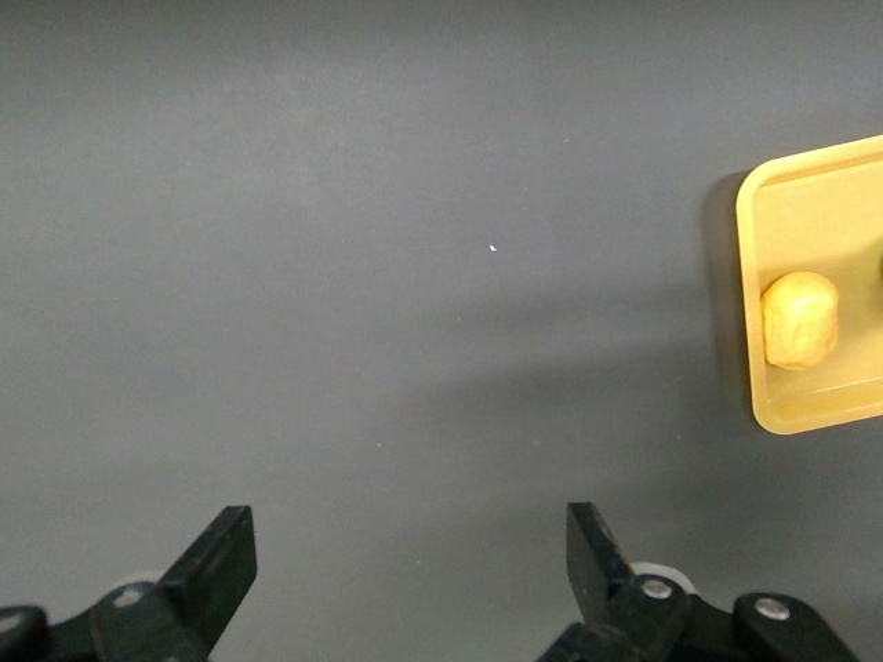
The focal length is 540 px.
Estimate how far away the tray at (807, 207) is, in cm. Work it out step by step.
Physical size ≈ 26.4 cm
Edges: (809, 152), (809, 429)
Size in pixels = 429 - 152 = 277 px
Depth = focal length * physical size / size in pixels = 540 * 26.4 / 277 = 51.5 cm
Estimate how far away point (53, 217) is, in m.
0.476
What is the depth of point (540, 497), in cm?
55.7
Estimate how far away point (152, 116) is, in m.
0.459
